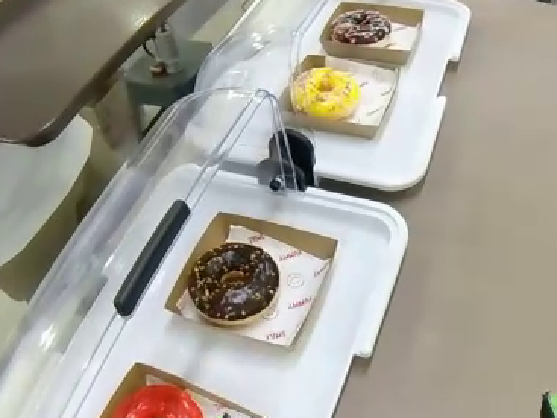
measured distance the brown cardboard box at (x=401, y=14) to the chocolate donut at (x=232, y=280) - 21.8 inches
the chocolate donut at (x=232, y=280) width, estimated - 3.6 inches
sensor-to-chocolate donut at (x=232, y=280) distance - 21.3 inches
the brown cardboard box at (x=401, y=14) depth from viewpoint - 32.9 inches
